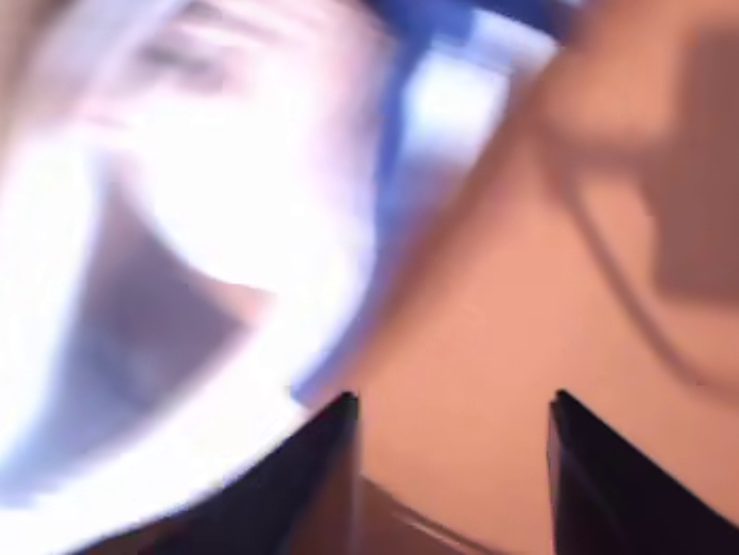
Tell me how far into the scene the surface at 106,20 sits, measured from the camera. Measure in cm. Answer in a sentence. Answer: The surface at 106,20 appears at a camera distance of 24.1 cm.
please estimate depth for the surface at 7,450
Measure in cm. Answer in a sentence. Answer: The surface at 7,450 lies at roughly 25.5 cm from the camera.
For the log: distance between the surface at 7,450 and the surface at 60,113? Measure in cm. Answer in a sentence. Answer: A straight line from the surface at 7,450 to the surface at 60,113 would be 8.6 cm long.
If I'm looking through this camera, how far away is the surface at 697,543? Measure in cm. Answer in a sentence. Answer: The camera sees the surface at 697,543 at a depth of 9.0 cm.
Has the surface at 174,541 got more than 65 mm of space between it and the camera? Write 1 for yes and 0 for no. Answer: 1
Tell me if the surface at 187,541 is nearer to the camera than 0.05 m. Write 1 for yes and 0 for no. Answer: 0
